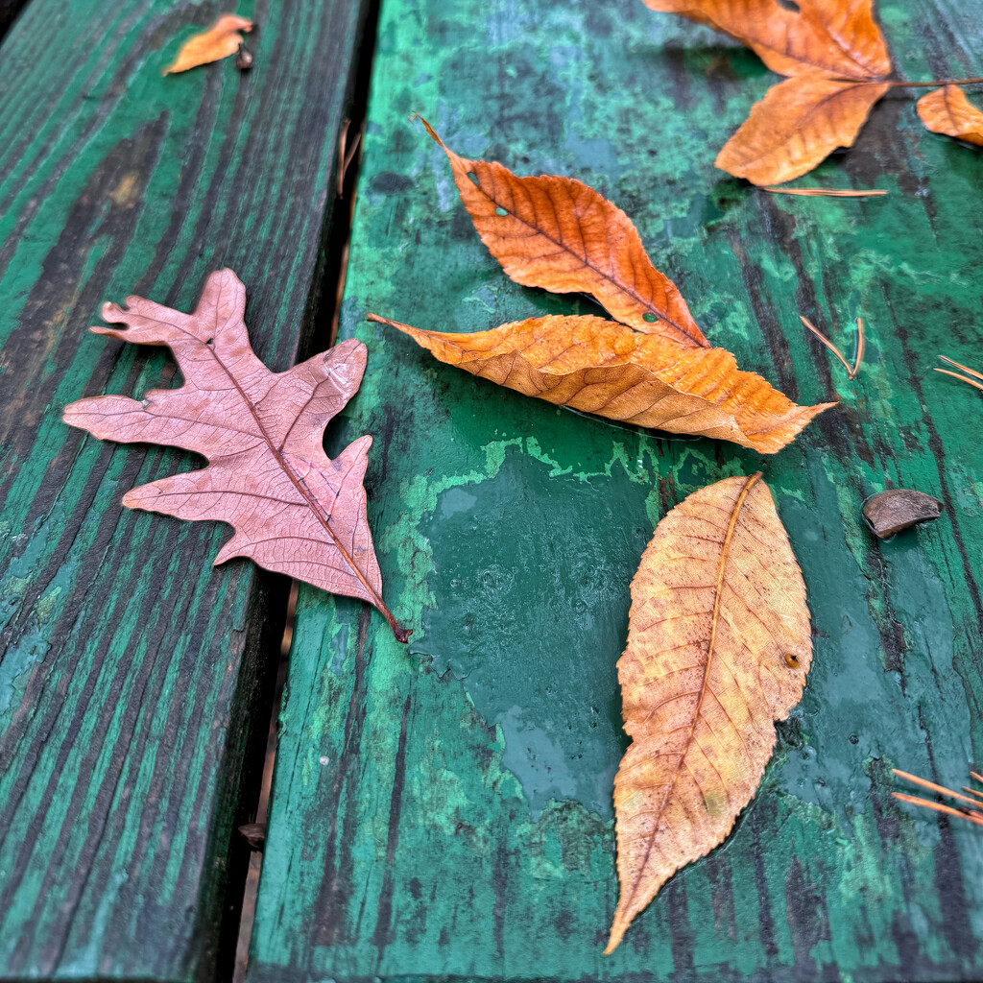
Measured from the camera, the surface at x=495, y=214 is 216 mm away.
Measured from the camera, the pine needle at x=825, y=192 is 238 mm away.
Measured from the camera, the surface at x=916, y=132 is 246 mm away.
Measured from the camera, the small brown seed at x=899, y=510 is 182 mm away.
Measured from the camera, the surface at x=688, y=555 is 172 mm away.
Measured from the camera, the surface at x=163, y=343 is 208 mm away.
Measured point to point, the pine needle at x=825, y=192 and the surface at x=688, y=555 are 127 mm apart.
